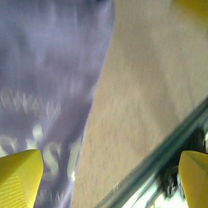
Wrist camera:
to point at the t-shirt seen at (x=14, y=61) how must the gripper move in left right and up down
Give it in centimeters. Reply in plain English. You point straight at the t-shirt seen at (x=14, y=61) after moving 9.5 centimetres left and 1.4 centimetres up.
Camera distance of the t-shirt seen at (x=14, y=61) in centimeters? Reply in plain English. The camera's distance to the t-shirt seen at (x=14, y=61) comes out to 18.5 centimetres.
